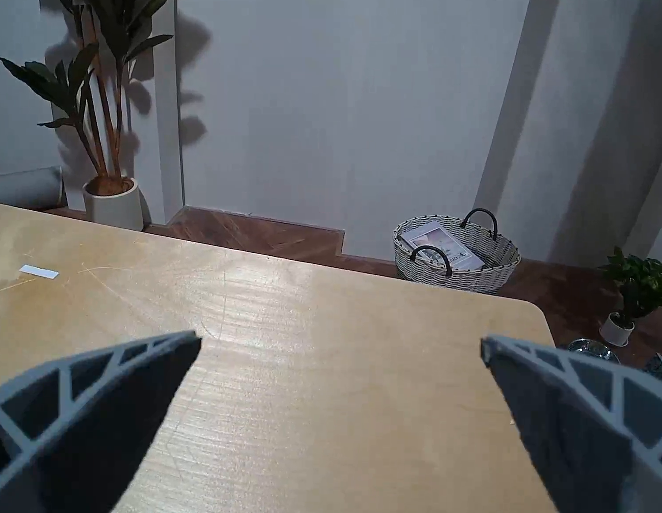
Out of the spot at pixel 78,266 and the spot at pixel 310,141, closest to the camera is the spot at pixel 78,266.
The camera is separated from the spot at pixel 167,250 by 47.9cm.
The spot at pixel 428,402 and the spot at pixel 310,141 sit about 159.9cm from each other.
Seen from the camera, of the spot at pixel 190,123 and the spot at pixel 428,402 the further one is the spot at pixel 190,123.
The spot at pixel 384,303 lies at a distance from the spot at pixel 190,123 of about 168.6cm.
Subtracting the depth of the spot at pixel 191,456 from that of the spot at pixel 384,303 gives 15.1cm.
